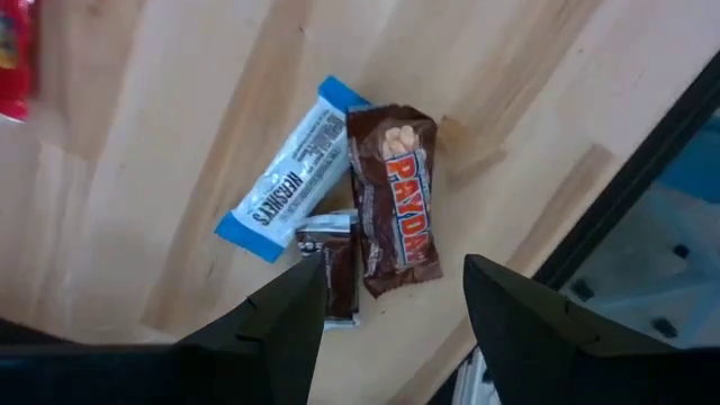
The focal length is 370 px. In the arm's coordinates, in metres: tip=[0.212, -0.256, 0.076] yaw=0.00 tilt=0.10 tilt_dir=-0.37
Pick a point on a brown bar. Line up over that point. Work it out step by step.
Brown bar: pixel (396, 191)
Going straight down, the gripper lands at: (374, 200)
Error right in the image ≈ 0.009 m
Error up in the image ≈ 0.005 m
Image right, in the arm's axes = (cos(yaw), sin(yaw)) = (cos(0.00), sin(0.00)) = (1.000, 0.000)
Image up, in the arm's axes = (-sin(yaw), cos(yaw)) = (0.000, 1.000)
Move = error right × image right + error up × image up = 0.009 × (1.000, 0.000) + 0.005 × (0.000, 1.000) = (0.009, 0.005) m
New position = tip + move = (0.212, -0.256) + (0.009, 0.005) = (0.221, -0.251) m
Distance to move = √(0.009² + 0.005²) = 0.010 m
Already lined up (within 0.02 m)? 0.010 < 0.02, so yes
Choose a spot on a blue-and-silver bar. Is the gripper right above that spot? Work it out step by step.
Blue-and-silver bar: pixel (288, 170)
Going straight down, the gripper lands at: (374, 200)
Error right in the image ≈ -0.038 m
Error up in the image ≈ 0.011 m
Image right, in the arm's axes = (cos(yaw), sin(yaw)) = (cos(0.00), sin(0.00)) = (1.000, 0.000)
Image up, in the arm's axes = (-sin(yaw), cos(yaw)) = (0.000, 1.000)
Move = error right × image right + error up × image up = -0.038 × (1.000, 0.000) + 0.011 × (0.000, 1.000) = (-0.038, 0.011) m
New position = tip + move = (0.212, -0.256) + (-0.038, 0.011) = (0.174, -0.245) m
Distance to move = √((-0.038)² + 0.011²) = 0.040 m
Lined up (within 0.02 m)? 0.040 ≥ 0.02, so no
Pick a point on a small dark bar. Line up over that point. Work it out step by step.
Small dark bar: pixel (338, 270)
Going straight down, the gripper lands at: (374, 200)
Error right in the image ≈ -0.017 m
Error up in the image ≈ -0.040 m
Image right, in the arm's axes = (cos(yaw), sin(yaw)) = (cos(0.00), sin(0.00)) = (1.000, 0.000)
Image up, in the arm's axes = (-sin(yaw), cos(yaw)) = (0.000, 1.000)
Move = error right × image right + error up × image up = -0.017 × (1.000, 0.000) + (-0.040) × (0.000, 1.000) = (-0.017, -0.040) m
New position = tip + move = (0.212, -0.256) + (-0.017, -0.040) = (0.195, -0.296) m
Distance to move = √((-0.017)² + (-0.040)²) = 0.043 m
Already lined up (within 0.02 m)? 0.043 ≥ 0.02, so no
